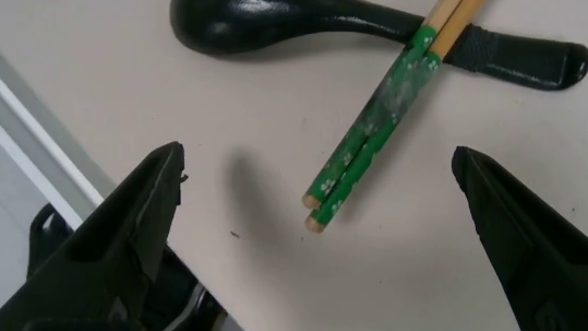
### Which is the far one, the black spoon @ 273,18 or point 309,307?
Point 309,307

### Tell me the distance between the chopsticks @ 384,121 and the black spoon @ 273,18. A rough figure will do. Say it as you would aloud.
Six centimetres

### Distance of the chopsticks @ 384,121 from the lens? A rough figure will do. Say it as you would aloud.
Fourteen centimetres

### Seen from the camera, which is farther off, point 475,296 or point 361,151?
Point 475,296

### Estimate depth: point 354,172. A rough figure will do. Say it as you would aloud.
Fourteen centimetres

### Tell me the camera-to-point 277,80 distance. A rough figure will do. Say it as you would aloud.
Eighteen centimetres

